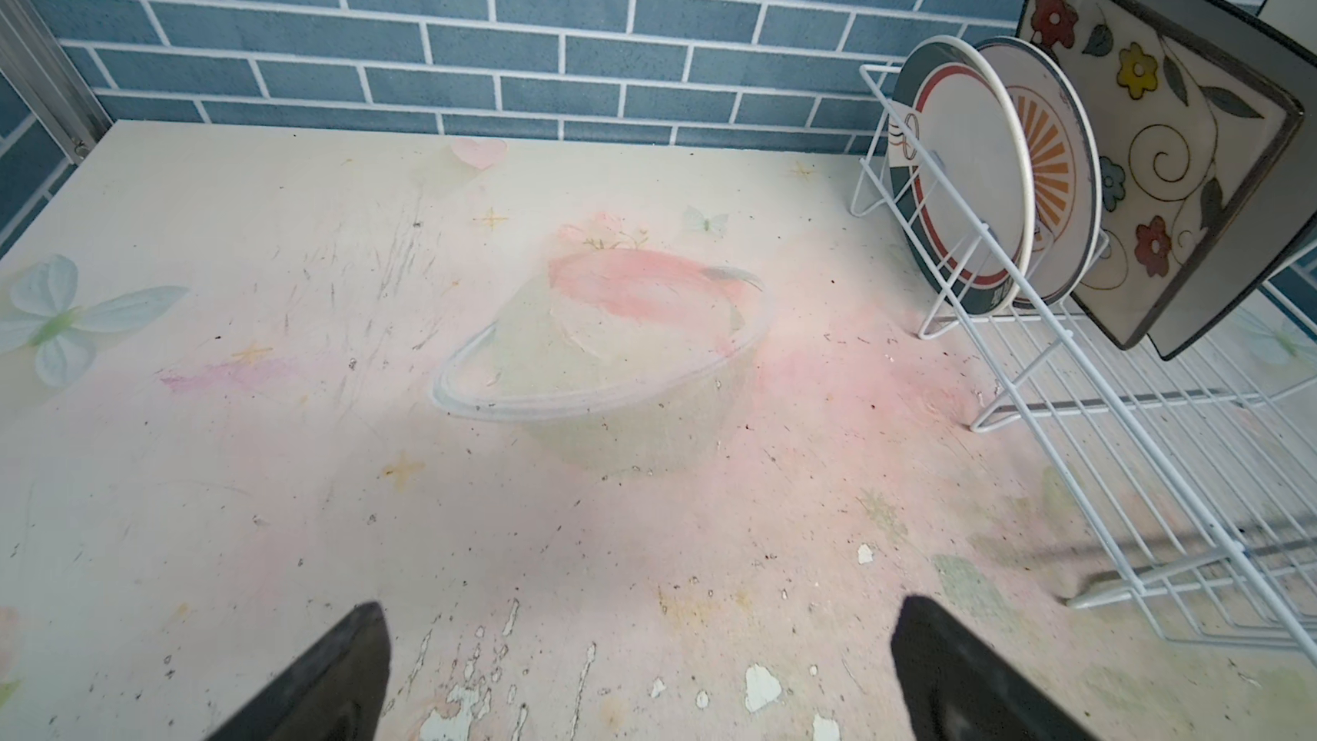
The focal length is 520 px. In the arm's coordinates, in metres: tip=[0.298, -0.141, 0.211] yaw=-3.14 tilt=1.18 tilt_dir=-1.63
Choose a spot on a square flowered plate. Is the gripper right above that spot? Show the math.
Square flowered plate: at (1151, 154)
Spot straight below the gripper: (576, 716)
Offset right in the image ≈ 0.335 m
Offset up in the image ≈ 0.264 m
Image right, in the arm's axes = (cos(yaw), sin(yaw)) = (cos(-3.14), sin(-3.14)) = (-1.000, -0.002)
Image up, in the arm's axes = (-sin(yaw), cos(yaw)) = (0.002, -1.000)
Move = offset right × image right + offset up × image up = 0.335 × (-1.000, -0.002) + 0.264 × (0.002, -1.000) = (-0.334, -0.265) m
New position = tip + move = (0.298, -0.141) + (-0.334, -0.265) = (-0.036, -0.406) m
Distance to move = √((-0.334)² + (-0.265)²) = 0.426 m
Lined up (within 0.02 m)? 0.426 ≥ 0.02, so no
